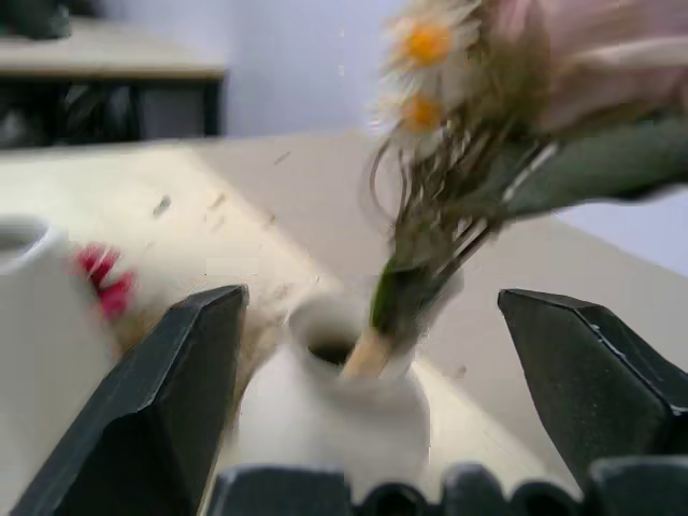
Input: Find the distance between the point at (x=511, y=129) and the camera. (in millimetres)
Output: Roughly 92mm.
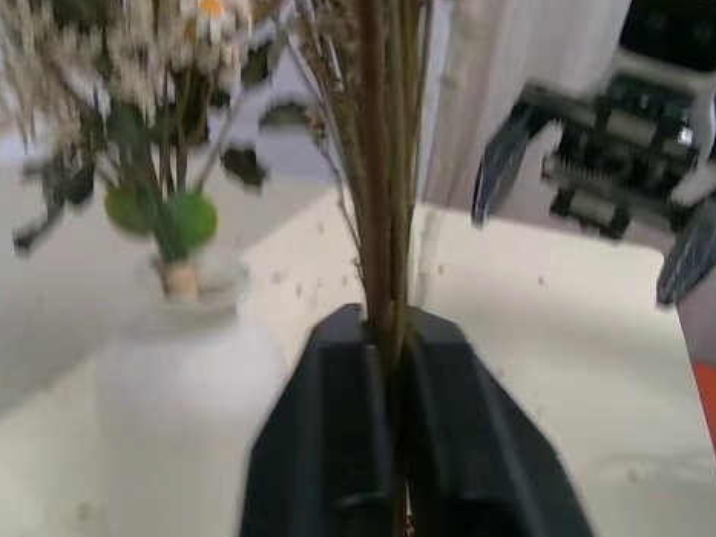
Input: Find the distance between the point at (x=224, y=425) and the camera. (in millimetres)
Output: Roughly 217mm.
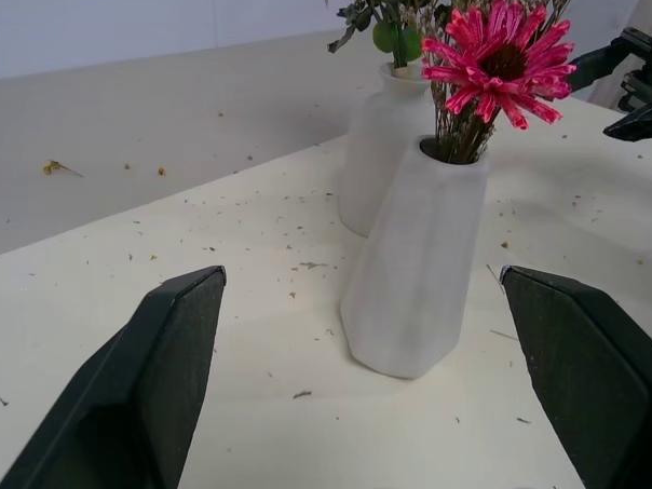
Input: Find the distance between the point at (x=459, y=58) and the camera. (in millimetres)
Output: Roughly 162mm.
